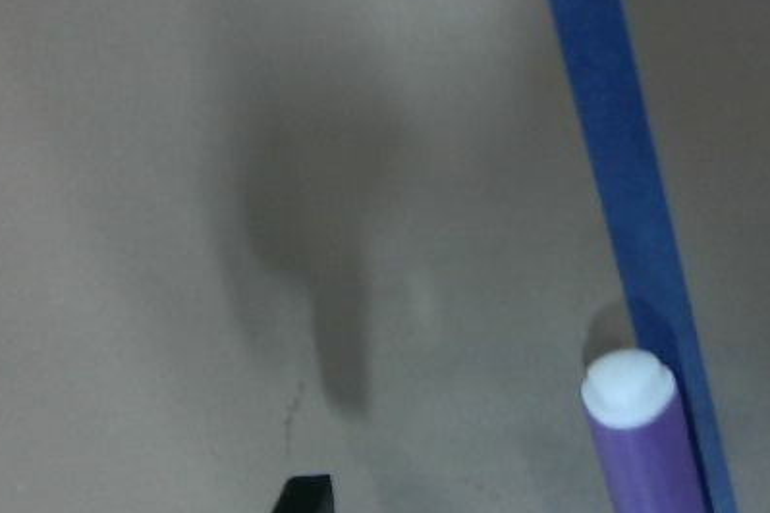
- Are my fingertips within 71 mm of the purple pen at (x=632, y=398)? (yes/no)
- Yes.
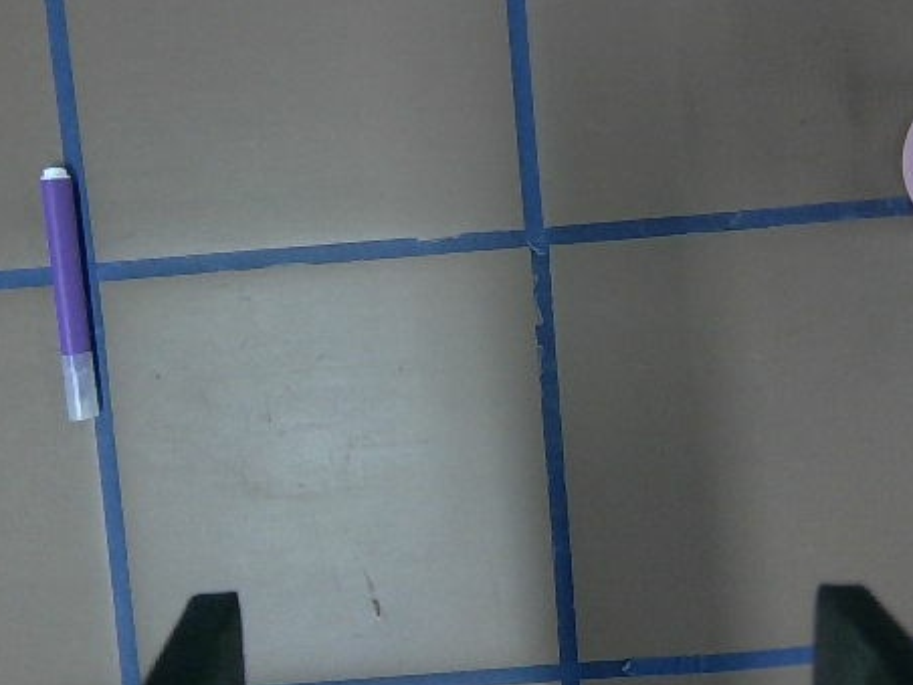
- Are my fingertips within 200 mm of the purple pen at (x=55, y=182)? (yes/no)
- No.
